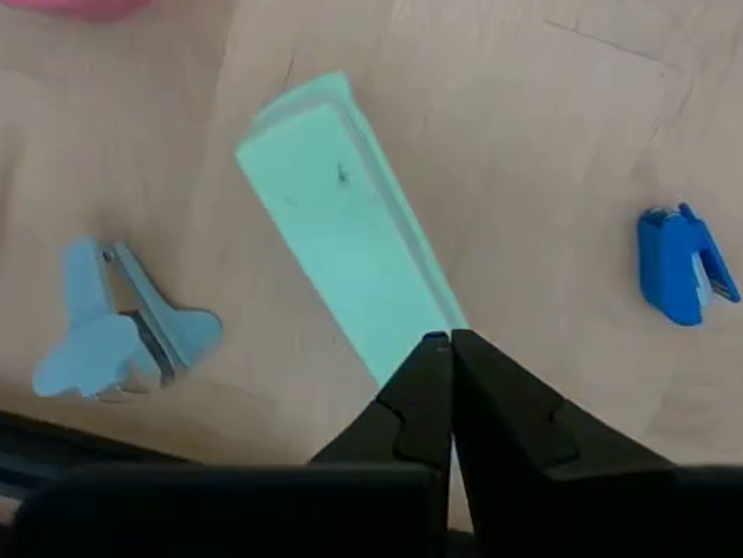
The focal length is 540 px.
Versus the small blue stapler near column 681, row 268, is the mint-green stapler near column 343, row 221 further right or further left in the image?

left

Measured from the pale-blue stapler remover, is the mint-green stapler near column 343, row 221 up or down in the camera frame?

up

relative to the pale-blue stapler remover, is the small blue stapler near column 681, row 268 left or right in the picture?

right

